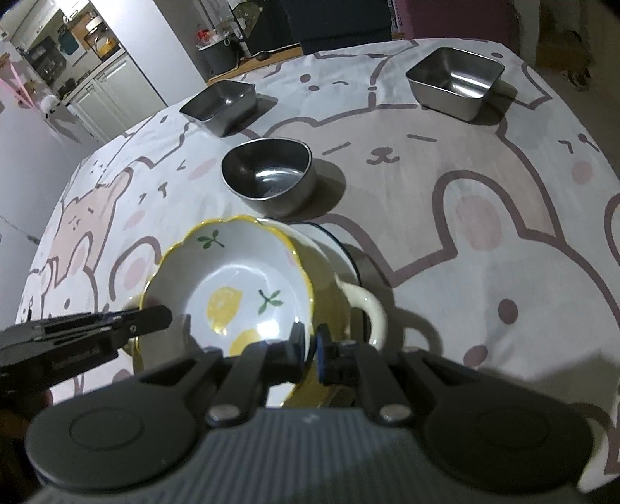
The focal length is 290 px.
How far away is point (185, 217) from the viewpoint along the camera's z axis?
350 mm

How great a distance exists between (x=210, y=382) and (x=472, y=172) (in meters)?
0.299

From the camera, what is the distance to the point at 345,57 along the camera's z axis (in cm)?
43.4

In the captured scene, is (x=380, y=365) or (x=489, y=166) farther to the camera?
(x=489, y=166)

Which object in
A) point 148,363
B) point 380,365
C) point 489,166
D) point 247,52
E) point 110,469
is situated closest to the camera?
point 110,469

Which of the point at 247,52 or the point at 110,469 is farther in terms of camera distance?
the point at 247,52

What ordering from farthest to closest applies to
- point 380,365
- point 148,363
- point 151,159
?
point 151,159
point 148,363
point 380,365

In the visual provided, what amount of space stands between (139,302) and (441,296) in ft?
0.807

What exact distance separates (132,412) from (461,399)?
3.19 inches

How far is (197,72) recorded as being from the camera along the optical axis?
1.762 metres

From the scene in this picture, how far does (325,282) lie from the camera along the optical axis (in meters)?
0.157

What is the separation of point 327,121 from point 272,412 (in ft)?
1.222

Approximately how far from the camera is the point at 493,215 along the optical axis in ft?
0.759

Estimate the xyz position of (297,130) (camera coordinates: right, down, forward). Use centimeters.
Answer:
(-1.9, -18.6, 36.1)

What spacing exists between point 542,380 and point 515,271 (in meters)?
0.096

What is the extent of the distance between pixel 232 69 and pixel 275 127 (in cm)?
206.5

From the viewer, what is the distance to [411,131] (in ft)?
1.003

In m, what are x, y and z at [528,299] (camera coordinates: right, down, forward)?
(0.181, 0.027, 0.190)

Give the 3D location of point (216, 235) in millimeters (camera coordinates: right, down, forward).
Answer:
(-67, -22, 195)

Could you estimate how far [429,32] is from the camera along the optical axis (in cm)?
122.4

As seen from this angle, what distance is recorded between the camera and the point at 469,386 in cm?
6.5

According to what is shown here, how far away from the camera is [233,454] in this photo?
0.046m

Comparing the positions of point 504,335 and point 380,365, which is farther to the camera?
point 504,335
